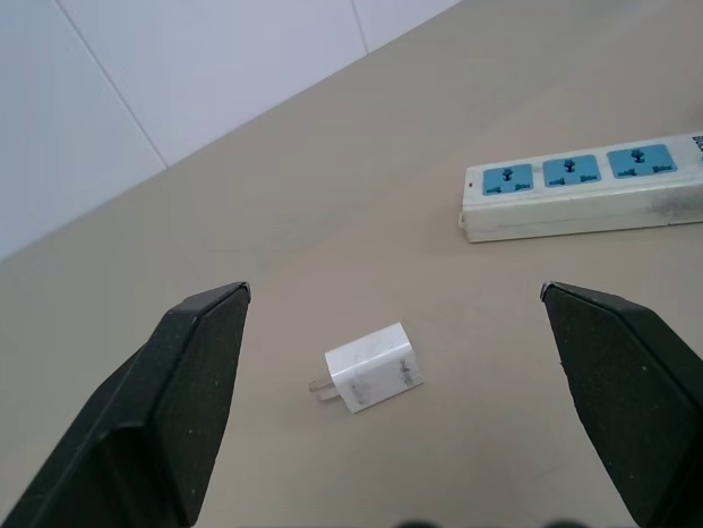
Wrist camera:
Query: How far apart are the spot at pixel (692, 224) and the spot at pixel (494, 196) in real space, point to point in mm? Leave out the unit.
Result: 119
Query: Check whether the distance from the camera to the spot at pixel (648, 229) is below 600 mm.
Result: Yes.
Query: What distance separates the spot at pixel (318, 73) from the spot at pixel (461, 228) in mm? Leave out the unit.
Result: 500
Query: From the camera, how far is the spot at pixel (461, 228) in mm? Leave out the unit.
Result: 340
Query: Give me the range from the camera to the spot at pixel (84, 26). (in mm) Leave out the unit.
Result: 541
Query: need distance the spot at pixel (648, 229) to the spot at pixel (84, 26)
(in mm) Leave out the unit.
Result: 638
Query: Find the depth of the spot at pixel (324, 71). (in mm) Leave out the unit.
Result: 732
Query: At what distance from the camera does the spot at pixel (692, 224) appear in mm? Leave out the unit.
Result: 271
